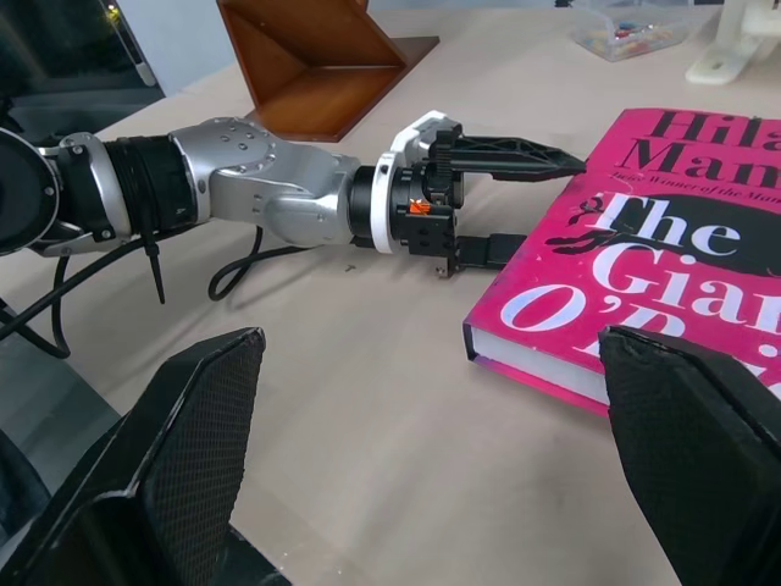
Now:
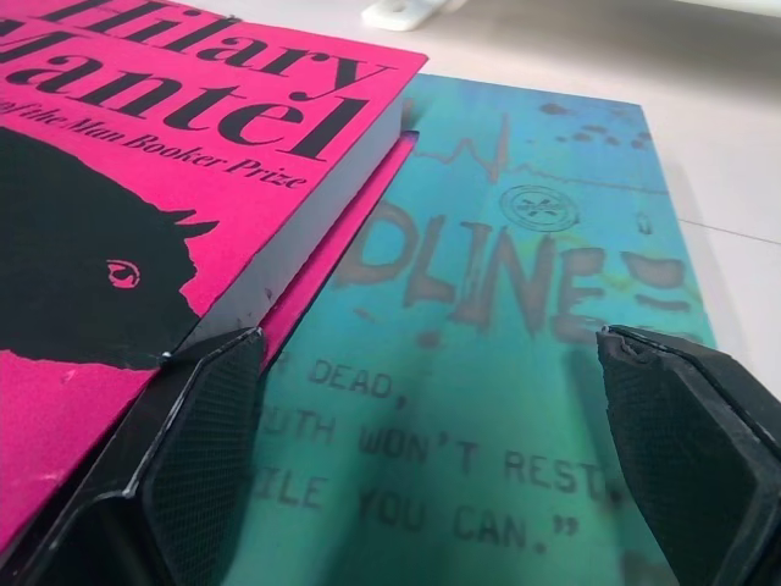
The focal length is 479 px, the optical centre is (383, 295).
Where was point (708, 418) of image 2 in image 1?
on the gripper
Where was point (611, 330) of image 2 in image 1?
on the gripper
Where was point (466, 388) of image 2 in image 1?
out of view
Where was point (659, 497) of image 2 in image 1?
on the gripper
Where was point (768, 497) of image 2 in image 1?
on the gripper
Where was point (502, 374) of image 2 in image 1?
out of view
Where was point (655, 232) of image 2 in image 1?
out of view
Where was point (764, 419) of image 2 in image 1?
on the gripper
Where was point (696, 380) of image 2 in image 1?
on the gripper
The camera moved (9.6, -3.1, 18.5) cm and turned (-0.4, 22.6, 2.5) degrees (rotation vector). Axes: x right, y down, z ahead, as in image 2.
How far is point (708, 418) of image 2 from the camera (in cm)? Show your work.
Match in image 1: it moves with the camera, so can't triangulate
Estimated depth ≈ 6.6 cm
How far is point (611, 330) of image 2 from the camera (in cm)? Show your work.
Match in image 1: it moves with the camera, so can't triangulate
Estimated depth ≈ 9.7 cm
